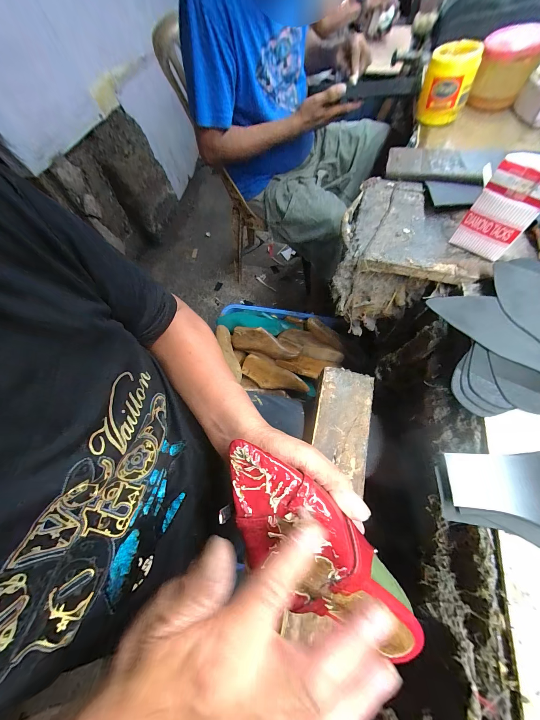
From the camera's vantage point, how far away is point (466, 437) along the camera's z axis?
28.7 centimetres

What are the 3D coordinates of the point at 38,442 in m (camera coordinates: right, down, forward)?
(-0.158, 0.056, 0.171)

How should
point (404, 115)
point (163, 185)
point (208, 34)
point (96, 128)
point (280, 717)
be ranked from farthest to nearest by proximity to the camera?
1. point (163, 185)
2. point (96, 128)
3. point (404, 115)
4. point (208, 34)
5. point (280, 717)

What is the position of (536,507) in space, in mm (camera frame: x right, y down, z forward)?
(243, 135, 229)

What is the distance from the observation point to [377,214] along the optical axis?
450 millimetres

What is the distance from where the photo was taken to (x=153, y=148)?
1.647 metres

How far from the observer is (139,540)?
239mm

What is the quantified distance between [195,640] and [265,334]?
0.672 metres

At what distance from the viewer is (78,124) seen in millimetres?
1092

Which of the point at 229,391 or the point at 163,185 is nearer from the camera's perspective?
the point at 229,391

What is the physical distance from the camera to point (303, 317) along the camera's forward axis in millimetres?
901

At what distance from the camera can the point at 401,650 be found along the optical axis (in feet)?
0.738

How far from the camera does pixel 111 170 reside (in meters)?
1.230

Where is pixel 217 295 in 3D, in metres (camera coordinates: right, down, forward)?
(-0.280, -0.340, 1.328)

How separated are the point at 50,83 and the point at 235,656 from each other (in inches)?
68.18

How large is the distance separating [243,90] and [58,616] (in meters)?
1.038

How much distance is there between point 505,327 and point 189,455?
1.358 ft

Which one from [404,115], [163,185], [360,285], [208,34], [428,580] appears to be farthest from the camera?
[163,185]

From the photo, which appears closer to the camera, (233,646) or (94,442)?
(233,646)

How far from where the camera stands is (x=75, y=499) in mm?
193

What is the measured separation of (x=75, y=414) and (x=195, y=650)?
0.167 meters

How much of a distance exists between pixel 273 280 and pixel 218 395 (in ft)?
3.765

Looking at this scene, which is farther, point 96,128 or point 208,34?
point 96,128
